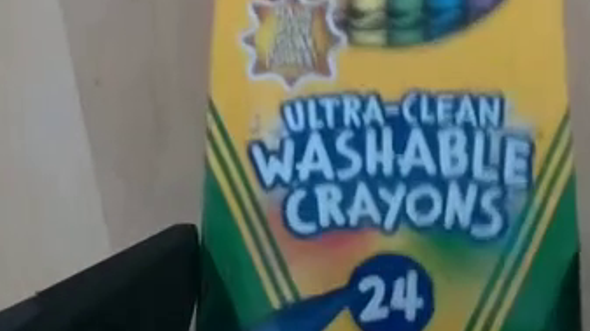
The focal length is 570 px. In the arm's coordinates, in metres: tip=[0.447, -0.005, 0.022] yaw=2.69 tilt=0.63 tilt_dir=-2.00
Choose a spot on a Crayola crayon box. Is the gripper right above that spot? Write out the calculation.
Crayola crayon box: pixel (386, 132)
Where the gripper would land: (407, 251)
Offset right in the picture: about -0.004 m
Offset up in the picture: about 0.022 m
Picture right, in the arm's axes = (cos(yaw), sin(yaw)) = (cos(2.69), sin(2.69)) = (-0.900, 0.436)
Picture up, in the arm's axes = (-sin(yaw), cos(yaw)) = (-0.436, -0.900)
Move = offset right * picture right + offset up * picture up = -0.004 * (-0.900, 0.436) + 0.022 * (-0.436, -0.900) = (-0.006, -0.022) m
New position = tip + move = (0.447, -0.005) + (-0.006, -0.022) = (0.441, -0.027) m
Length of the move = sqrt((-0.006)^2 + (-0.022)^2) = 0.023 m
Lined up (within 0.02 m)? 0.023 >= 0.02, so no
